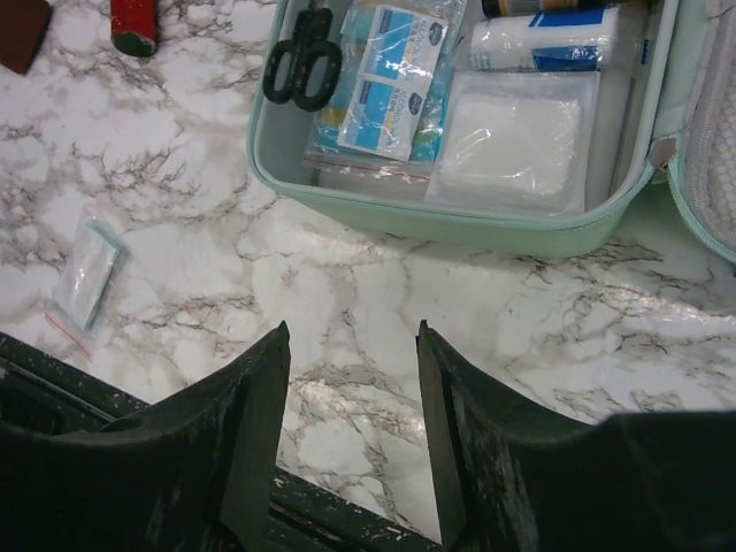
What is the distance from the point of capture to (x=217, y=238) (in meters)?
0.391

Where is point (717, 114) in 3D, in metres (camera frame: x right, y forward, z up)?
(0.140, 0.181, 0.066)

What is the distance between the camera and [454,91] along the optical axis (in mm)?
304

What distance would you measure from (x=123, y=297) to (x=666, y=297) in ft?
1.446

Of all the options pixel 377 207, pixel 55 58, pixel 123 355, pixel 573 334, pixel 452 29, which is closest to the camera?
pixel 377 207

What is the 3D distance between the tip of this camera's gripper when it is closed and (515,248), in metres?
0.156

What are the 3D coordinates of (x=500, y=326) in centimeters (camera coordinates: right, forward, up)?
(8.4, 29.1, -3.1)

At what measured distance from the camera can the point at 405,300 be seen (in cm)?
31.8

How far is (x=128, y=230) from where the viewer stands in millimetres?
437

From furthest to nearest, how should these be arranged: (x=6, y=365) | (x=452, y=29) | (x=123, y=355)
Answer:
(x=6, y=365) → (x=123, y=355) → (x=452, y=29)

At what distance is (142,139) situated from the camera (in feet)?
1.465

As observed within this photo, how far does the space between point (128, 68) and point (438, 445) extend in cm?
52.4

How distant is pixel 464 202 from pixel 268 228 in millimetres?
165

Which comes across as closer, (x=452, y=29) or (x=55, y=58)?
(x=452, y=29)

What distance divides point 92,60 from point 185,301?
31.6 cm

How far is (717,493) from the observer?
0.030 metres

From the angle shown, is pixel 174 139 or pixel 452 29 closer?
pixel 452 29

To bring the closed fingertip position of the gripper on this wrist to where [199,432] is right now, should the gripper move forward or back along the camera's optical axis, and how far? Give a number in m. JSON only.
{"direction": "back", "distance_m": 0.077}

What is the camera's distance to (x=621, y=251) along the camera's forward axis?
0.269 metres

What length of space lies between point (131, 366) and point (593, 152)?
413mm

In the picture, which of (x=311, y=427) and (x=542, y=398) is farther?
(x=311, y=427)

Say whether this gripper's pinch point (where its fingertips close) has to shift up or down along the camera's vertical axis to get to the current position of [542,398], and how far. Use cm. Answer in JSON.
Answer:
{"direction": "down", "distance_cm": 5.4}

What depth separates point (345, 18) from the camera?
0.325 meters

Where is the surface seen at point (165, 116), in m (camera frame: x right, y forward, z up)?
(-0.202, 0.438, 0.158)

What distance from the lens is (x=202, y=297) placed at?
38.9 cm

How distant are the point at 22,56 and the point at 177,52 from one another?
0.242m

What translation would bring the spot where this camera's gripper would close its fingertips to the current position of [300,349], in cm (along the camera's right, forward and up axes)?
(-4.8, 19.7, -3.4)
